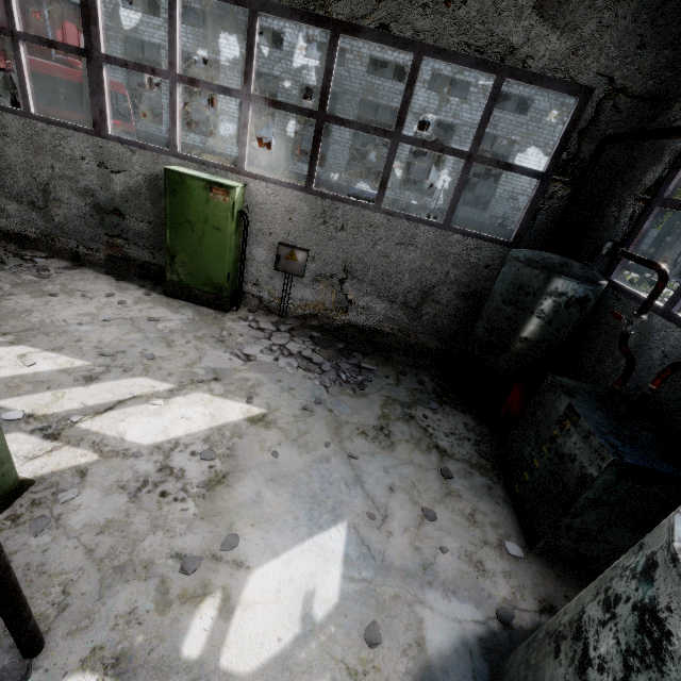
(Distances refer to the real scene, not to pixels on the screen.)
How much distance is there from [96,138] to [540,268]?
8.03 m

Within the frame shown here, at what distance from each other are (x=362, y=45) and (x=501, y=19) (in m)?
24.5

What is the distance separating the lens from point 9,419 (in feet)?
12.6

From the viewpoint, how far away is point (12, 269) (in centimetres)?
661

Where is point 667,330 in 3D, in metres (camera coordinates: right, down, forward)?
(3.90, -0.12, 4.05)

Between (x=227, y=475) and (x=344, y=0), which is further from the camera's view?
(x=344, y=0)

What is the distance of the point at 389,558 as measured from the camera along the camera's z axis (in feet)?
11.5

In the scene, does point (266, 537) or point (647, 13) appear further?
point (647, 13)

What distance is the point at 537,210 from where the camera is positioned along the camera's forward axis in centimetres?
598

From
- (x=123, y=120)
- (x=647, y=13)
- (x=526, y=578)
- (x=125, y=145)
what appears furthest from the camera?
(x=123, y=120)

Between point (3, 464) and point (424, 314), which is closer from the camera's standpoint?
point (3, 464)

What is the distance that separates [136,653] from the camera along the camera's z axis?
2.49m

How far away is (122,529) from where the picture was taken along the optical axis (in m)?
3.18

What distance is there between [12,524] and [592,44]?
8.99 meters

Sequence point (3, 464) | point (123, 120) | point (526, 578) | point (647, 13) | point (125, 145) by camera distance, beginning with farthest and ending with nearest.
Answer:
point (123, 120) → point (125, 145) → point (647, 13) → point (526, 578) → point (3, 464)

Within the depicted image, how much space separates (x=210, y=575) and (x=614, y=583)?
3.03 m

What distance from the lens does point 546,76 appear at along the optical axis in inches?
203

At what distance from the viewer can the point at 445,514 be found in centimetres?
412

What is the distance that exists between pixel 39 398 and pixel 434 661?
5.11m

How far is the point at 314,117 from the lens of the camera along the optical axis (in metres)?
5.78

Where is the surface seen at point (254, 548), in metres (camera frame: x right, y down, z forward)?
(-0.83, 2.01, 3.30)

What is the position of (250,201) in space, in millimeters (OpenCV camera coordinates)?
(-1720, -2656, 6512)

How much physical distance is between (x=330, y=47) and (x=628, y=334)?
5920 millimetres
